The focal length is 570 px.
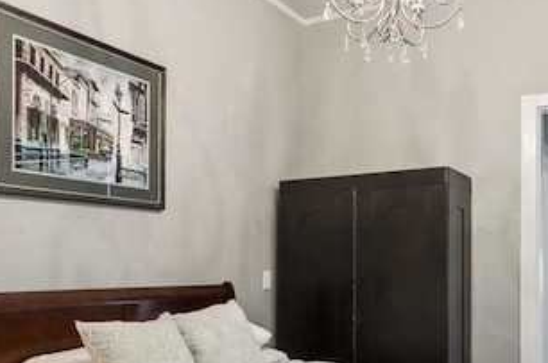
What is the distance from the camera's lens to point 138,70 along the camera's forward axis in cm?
309

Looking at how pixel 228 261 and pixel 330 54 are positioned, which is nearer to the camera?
pixel 228 261

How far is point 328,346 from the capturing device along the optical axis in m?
3.44

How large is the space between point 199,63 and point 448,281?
1.91m

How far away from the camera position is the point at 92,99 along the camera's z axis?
2.85 metres

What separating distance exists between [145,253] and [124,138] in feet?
1.90

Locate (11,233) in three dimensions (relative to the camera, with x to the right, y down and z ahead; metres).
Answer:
(-1.04, 0.23, 2.50)

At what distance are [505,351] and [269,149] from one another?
80.5 inches

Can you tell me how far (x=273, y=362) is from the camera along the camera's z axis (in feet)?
9.44

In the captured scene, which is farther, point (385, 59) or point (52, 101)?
point (385, 59)

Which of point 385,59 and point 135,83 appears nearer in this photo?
point 135,83

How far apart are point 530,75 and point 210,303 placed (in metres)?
2.35

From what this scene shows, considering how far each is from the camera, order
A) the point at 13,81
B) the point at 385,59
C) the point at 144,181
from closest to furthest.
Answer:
the point at 13,81
the point at 144,181
the point at 385,59

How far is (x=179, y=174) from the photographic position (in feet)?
10.8

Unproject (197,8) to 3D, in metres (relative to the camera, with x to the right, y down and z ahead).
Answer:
(-0.41, -0.97, 3.53)

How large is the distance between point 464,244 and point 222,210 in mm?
1499

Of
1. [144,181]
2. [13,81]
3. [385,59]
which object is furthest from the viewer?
[385,59]

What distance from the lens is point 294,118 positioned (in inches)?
168

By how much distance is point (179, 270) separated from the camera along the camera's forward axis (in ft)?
10.6

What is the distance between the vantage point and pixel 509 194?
337 centimetres

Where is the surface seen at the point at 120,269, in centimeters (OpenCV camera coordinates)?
(-74, 44, 291)

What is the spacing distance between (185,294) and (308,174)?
1542 millimetres

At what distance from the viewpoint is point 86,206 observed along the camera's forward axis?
9.18 ft
